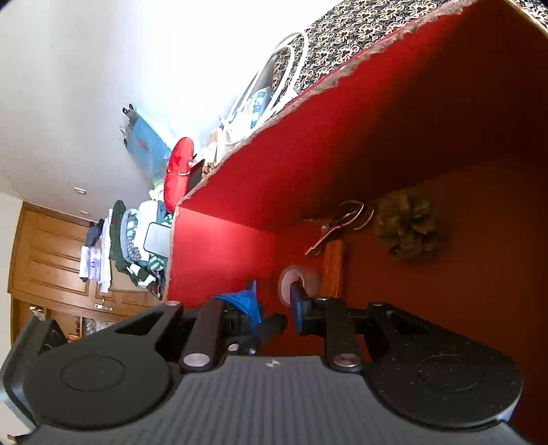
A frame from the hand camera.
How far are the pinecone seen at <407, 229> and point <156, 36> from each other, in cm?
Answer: 60.5 cm
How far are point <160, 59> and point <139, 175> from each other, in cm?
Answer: 67.1 cm
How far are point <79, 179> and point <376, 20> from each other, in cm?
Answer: 147.9 cm
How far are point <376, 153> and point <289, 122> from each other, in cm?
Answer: 5.9 cm
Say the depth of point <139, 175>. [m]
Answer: 1.027 m
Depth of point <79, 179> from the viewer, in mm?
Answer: 1090 mm
